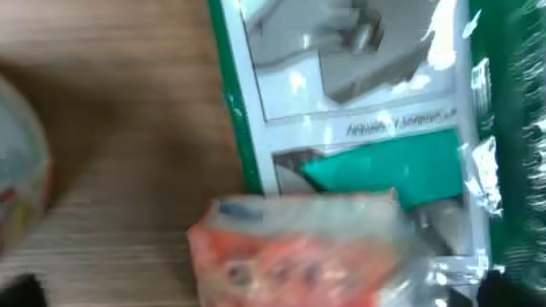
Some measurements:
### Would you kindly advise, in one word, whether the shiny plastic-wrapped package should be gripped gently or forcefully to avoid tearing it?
Gently

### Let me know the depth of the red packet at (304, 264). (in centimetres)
10.8 centimeters

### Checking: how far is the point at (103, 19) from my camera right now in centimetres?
12.4 centimeters

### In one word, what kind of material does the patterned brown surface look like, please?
Wood

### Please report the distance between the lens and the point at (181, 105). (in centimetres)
13.1 centimeters

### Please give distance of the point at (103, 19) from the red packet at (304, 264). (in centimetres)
8.9 centimeters

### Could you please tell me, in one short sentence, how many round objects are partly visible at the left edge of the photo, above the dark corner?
There is one round object partly visible there.

